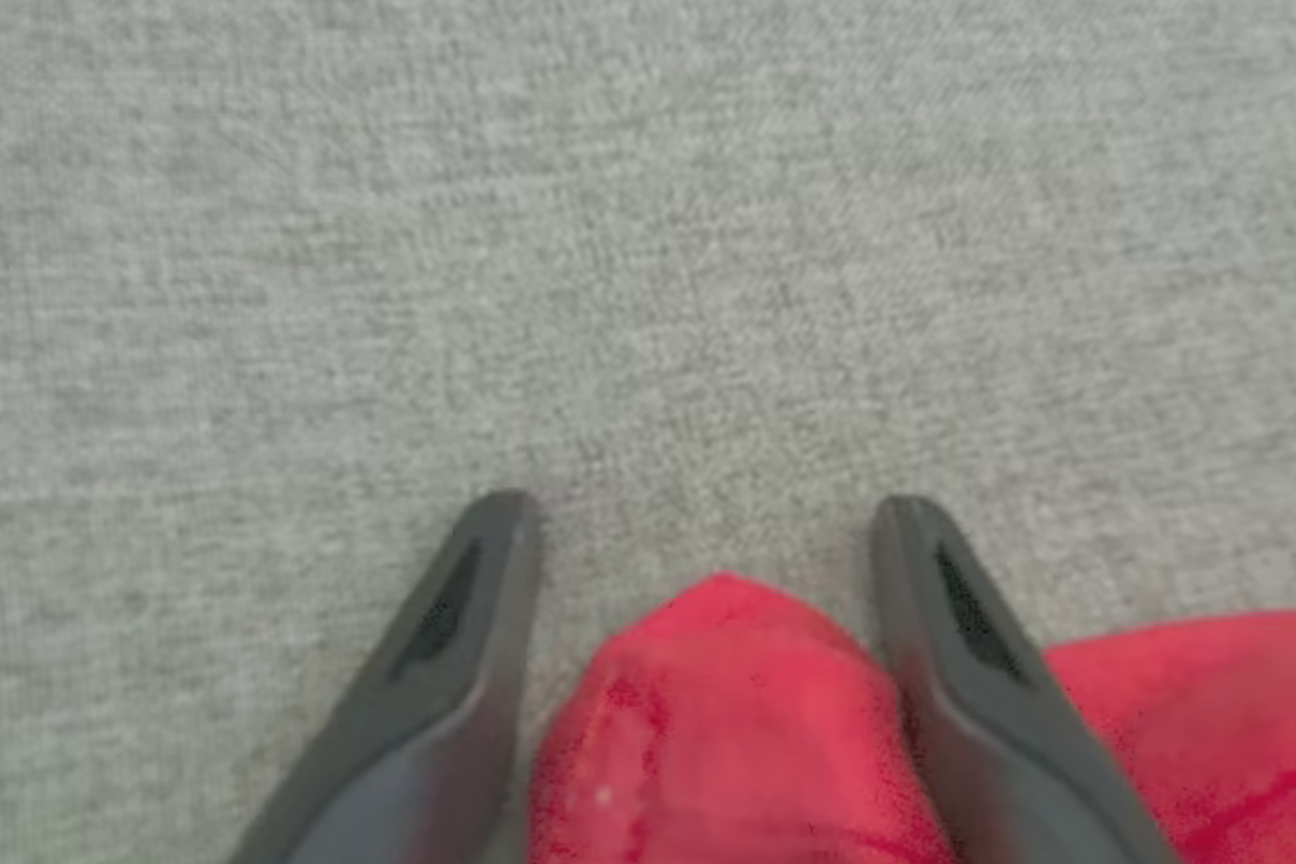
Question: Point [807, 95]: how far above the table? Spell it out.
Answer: Zero centimetres.

